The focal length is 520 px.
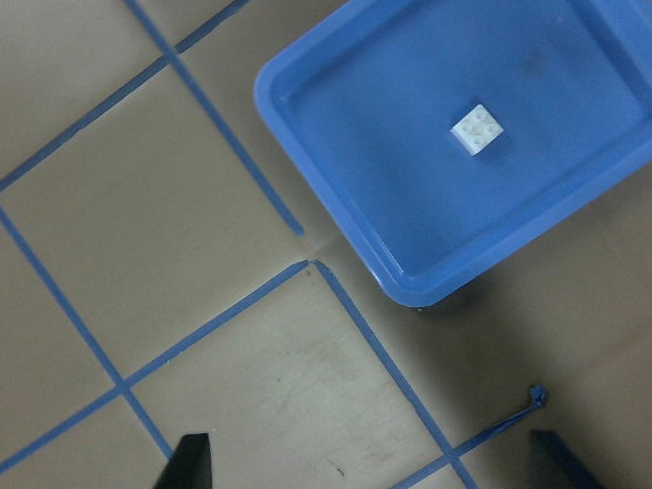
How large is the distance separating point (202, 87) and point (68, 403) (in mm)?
358

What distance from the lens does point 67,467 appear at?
54.8 cm

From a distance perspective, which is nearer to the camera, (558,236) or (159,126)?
(558,236)

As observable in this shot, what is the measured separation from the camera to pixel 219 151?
51.7 centimetres

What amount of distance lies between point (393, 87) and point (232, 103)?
0.519 ft

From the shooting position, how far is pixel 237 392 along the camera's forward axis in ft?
1.729

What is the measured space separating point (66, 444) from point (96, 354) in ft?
0.344

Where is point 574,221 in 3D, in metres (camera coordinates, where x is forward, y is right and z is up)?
(0.481, 0.233, 0.021)

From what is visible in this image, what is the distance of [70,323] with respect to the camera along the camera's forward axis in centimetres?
54.1

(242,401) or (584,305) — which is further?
(242,401)

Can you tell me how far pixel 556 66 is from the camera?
1.521 ft

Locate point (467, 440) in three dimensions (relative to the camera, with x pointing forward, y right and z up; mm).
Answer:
(504, 139, -193)

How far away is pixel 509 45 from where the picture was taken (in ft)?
1.549

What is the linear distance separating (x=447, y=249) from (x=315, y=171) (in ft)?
0.485

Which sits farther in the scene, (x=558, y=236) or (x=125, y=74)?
(x=125, y=74)

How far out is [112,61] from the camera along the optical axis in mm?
524

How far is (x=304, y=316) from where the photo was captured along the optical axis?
0.516 metres

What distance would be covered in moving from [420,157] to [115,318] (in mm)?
348

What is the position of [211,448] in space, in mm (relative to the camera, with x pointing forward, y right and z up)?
(533, -118, -211)

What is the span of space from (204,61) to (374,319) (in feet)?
1.003

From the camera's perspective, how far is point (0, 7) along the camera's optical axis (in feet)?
1.744
